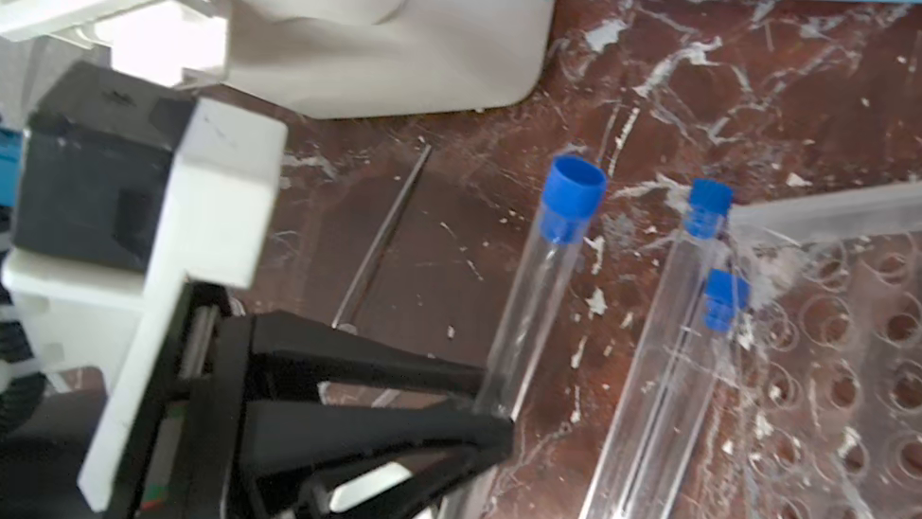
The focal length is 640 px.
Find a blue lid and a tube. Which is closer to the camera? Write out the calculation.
Blue lid: pixel (575, 180), depth ≈ 16.5 cm
Tube: pixel (695, 251), depth ≈ 26.5 cm
Depths: 16.5 < 26.5
Closer to the camera: blue lid
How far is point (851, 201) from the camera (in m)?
0.232
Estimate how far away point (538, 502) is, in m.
0.276
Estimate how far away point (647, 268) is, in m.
0.274
